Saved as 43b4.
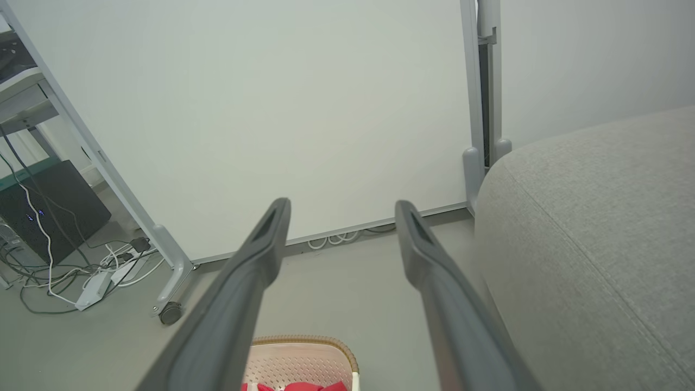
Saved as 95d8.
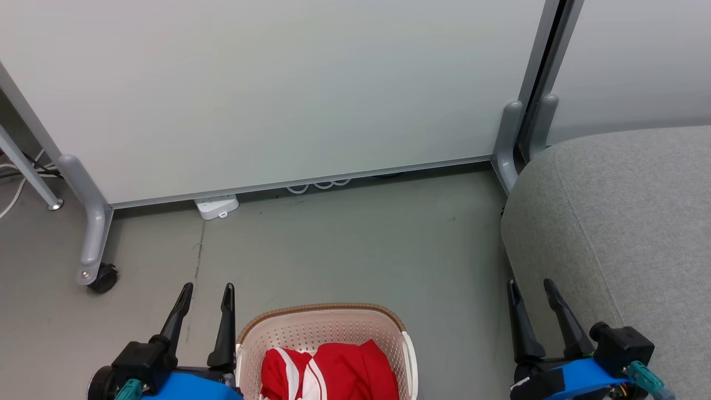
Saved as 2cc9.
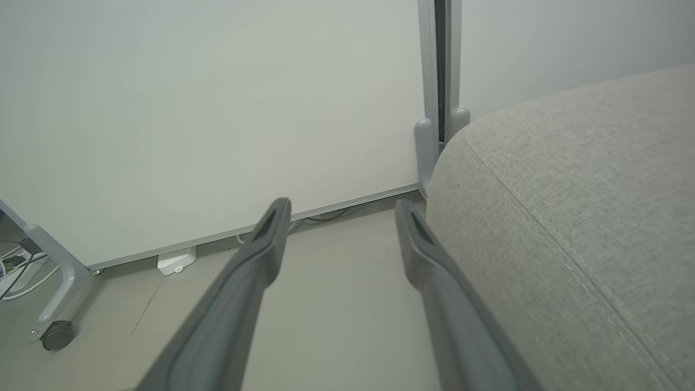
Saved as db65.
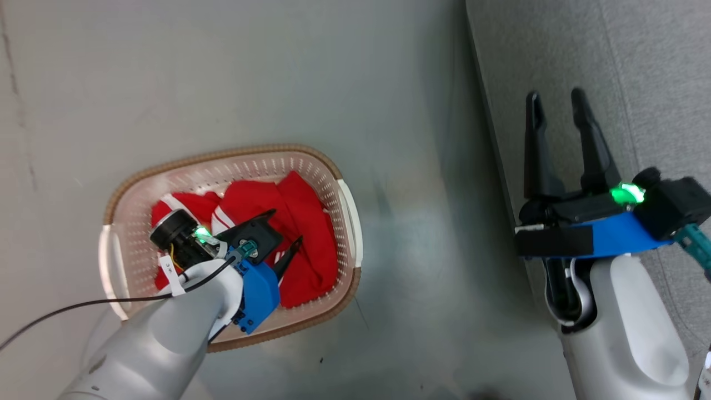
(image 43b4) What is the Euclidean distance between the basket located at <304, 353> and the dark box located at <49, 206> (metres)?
1.729
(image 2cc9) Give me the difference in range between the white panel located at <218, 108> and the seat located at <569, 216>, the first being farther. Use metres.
0.343
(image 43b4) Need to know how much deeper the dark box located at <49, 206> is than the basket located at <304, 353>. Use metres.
0.856
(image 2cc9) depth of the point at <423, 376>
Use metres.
0.406
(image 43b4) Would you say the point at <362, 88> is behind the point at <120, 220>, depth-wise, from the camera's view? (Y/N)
N.
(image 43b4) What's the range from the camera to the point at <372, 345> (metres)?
0.570
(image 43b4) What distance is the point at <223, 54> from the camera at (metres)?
0.593
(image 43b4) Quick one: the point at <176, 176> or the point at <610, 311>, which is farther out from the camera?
point at <176, 176>
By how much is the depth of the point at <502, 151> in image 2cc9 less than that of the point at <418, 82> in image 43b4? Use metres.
0.368
